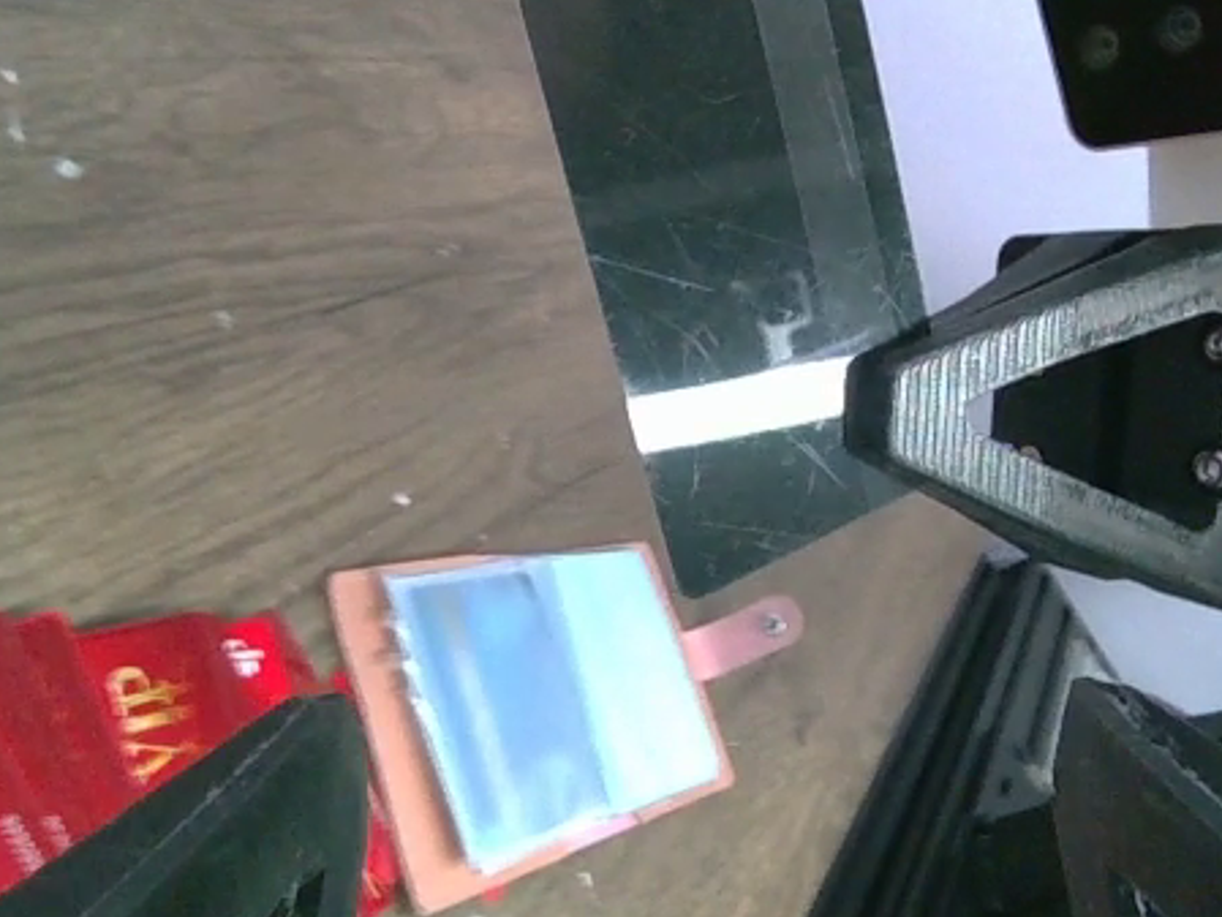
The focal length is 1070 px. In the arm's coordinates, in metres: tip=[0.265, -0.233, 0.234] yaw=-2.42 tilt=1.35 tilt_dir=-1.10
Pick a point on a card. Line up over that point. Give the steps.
Card: at (69, 697)
Where the gripper would land: below the image
Offset right in the image: about -0.003 m
Offset up in the image: about 0.085 m
Image right, in the arm's axes = (cos(yaw), sin(yaw)) = (cos(-2.42), sin(-2.42)) = (-0.751, -0.661)
Image up, in the arm's axes = (-sin(yaw), cos(yaw)) = (0.661, -0.751)
Move = offset right * image right + offset up * image up = -0.003 * (-0.751, -0.661) + 0.085 * (0.661, -0.751) = (0.058, -0.062) m
Target = tip + move = (0.265, -0.233) + (0.058, -0.062) = (0.323, -0.295) m
Distance to move = sqrt(0.058^2 + (-0.062)^2) = 0.085 m
Lined up already (within 0.02 m)? 0.085 >= 0.02, so no
